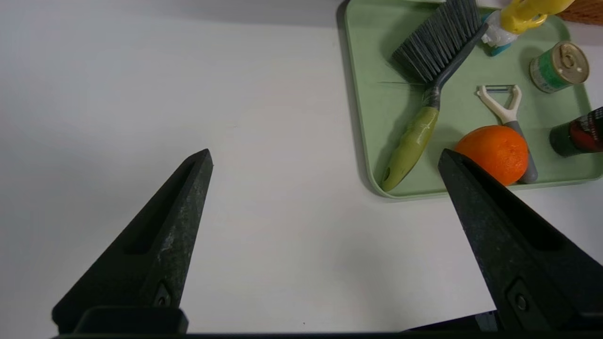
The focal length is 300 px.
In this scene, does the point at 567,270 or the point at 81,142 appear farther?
the point at 81,142

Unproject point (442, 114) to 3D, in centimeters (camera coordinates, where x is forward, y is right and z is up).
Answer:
(40.0, 19.0, 7.0)

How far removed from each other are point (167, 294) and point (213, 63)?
0.309 meters

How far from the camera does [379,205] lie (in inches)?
13.90

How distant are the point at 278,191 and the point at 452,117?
0.841 ft

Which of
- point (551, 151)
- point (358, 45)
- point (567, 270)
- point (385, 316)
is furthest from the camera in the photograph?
point (551, 151)

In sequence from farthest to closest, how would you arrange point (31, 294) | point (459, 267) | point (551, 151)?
1. point (551, 151)
2. point (459, 267)
3. point (31, 294)

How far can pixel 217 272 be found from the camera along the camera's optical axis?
0.300 m

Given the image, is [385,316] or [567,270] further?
[385,316]

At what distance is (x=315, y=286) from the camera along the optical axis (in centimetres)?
31.8

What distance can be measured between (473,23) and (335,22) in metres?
0.178

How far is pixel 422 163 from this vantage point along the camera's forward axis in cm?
37.7

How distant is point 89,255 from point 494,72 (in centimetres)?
54.8

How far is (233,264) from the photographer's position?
0.999 feet

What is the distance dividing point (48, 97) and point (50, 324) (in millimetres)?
211

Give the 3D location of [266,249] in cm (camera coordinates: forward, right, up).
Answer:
(31.5, -3.3, -8.5)

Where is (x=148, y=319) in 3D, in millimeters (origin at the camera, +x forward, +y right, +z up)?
(60, -30, -30)

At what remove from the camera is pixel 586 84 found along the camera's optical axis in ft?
1.562

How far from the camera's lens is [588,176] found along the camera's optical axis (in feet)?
1.427

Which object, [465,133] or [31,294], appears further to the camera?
[465,133]

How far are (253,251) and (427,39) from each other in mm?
321

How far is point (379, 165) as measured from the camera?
1.184 feet

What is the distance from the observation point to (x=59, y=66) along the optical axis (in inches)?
12.05
